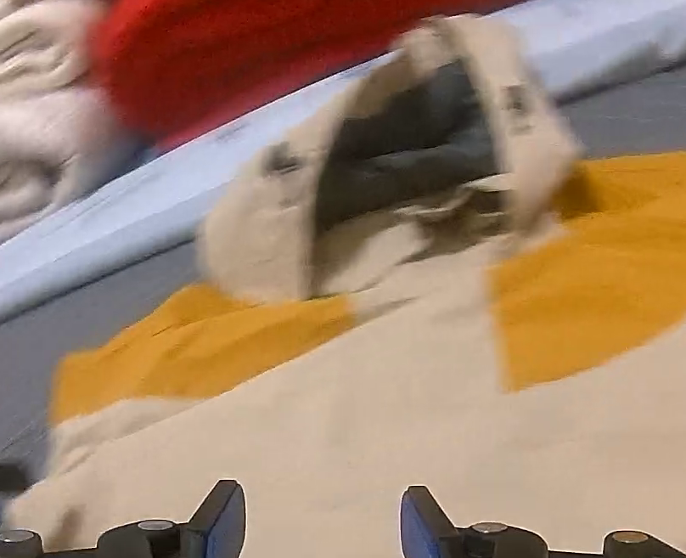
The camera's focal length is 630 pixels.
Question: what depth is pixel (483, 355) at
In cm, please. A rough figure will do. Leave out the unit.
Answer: 34

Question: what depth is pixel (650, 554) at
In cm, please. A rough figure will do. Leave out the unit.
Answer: 8

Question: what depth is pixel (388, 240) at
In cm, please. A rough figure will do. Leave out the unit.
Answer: 46

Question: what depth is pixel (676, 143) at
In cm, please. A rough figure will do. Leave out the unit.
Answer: 43

